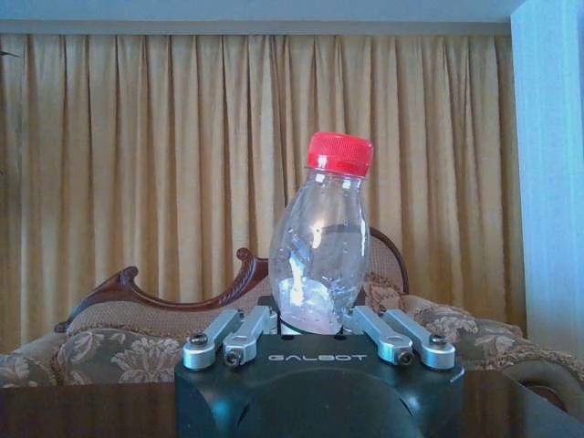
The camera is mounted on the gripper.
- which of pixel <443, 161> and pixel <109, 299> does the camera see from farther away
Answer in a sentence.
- Seen from the camera, of pixel <443, 161> and pixel <109, 299> the further one is pixel <443, 161>.
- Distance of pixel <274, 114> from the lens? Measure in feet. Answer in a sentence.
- Along the camera's viewing axis, pixel <274, 114> is 7.5 feet out.
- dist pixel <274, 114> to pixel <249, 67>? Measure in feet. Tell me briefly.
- Straight-line distance, pixel <274, 114> to pixel <249, 67>: 1.2 feet.
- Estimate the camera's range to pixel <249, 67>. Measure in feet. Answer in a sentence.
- From the viewpoint of this photo, pixel <249, 67> is 7.6 feet away.
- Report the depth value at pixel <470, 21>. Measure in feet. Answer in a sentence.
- Pixel <470, 21> has a depth from the camera of 6.9 feet.
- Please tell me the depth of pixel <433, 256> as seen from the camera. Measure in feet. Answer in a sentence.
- From the lens, pixel <433, 256> is about 7.7 feet away.
